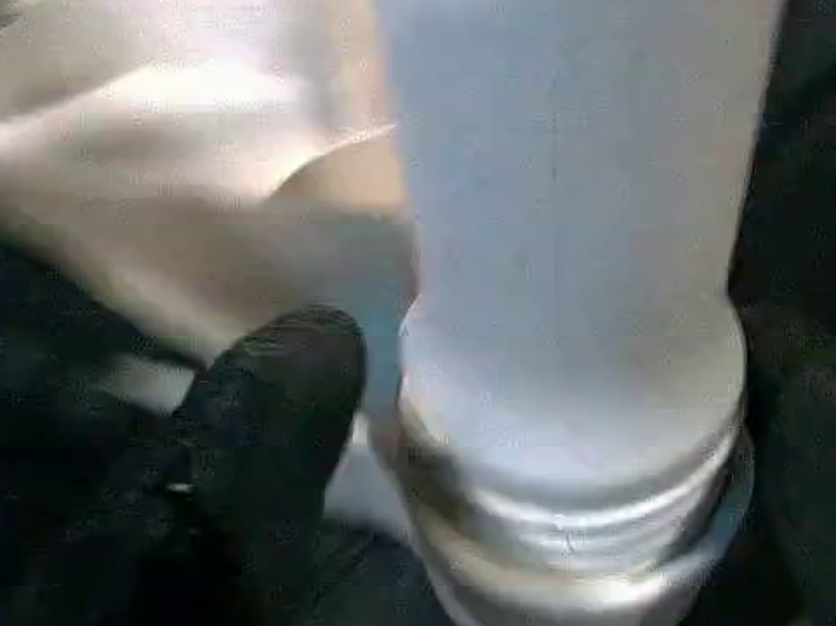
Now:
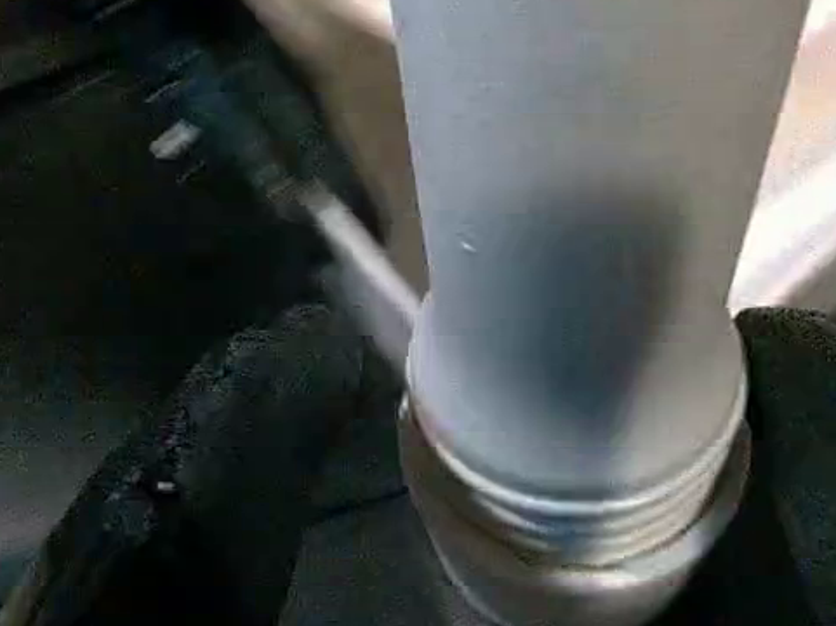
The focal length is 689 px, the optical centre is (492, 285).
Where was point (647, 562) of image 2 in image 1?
moved
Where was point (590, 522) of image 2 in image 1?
moved
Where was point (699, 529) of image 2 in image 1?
on the gripper
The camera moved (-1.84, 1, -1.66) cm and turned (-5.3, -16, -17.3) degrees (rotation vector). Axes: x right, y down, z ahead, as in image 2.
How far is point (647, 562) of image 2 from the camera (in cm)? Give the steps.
Same point in image 1: it moved, so can't triangulate
Depth ≈ 8.6 cm
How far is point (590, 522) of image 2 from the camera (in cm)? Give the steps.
Same point in image 1: it moved, so can't triangulate
Depth ≈ 8.2 cm
